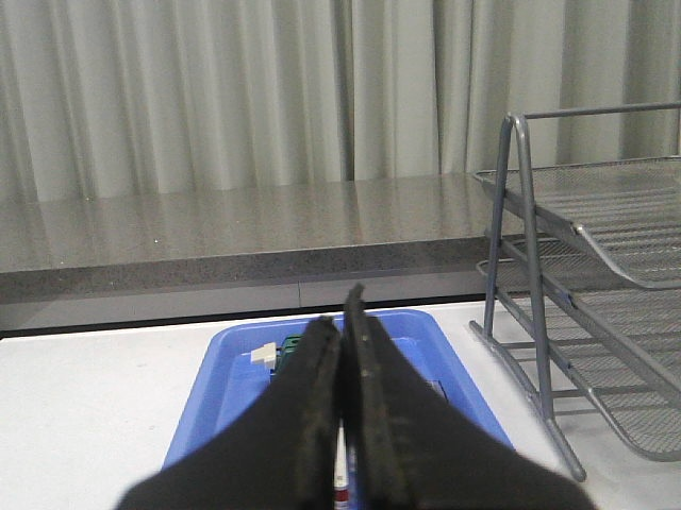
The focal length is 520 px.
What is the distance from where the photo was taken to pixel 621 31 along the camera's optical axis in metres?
1.33

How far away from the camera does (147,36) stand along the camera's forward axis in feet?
4.10

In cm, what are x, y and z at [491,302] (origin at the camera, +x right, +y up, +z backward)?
(17.2, -8.2, -60.1)

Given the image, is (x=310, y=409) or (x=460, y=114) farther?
(x=460, y=114)

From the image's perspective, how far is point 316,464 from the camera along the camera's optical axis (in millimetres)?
72

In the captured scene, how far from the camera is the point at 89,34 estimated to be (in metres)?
1.24

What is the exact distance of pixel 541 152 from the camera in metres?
1.42

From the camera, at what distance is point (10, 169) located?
4.321 ft

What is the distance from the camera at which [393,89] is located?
1326mm

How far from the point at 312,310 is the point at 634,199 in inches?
16.99

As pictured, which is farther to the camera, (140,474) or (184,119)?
(184,119)

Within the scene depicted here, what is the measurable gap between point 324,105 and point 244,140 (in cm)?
22.3

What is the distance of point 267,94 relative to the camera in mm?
1295

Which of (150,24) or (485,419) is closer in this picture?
(485,419)

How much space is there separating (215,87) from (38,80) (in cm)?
42.4

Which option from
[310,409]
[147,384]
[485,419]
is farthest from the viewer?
[147,384]

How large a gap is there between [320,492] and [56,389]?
0.61 metres

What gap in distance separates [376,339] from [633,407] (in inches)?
17.69

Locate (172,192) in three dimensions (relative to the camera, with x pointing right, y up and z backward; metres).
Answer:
(-0.430, 0.098, -1.337)

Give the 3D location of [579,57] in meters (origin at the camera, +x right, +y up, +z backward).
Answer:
(0.629, 0.459, -1.391)

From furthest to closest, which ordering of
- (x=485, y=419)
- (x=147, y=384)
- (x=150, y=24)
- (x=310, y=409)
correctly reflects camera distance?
1. (x=150, y=24)
2. (x=147, y=384)
3. (x=485, y=419)
4. (x=310, y=409)

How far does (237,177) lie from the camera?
1341mm

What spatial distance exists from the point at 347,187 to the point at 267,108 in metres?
0.29
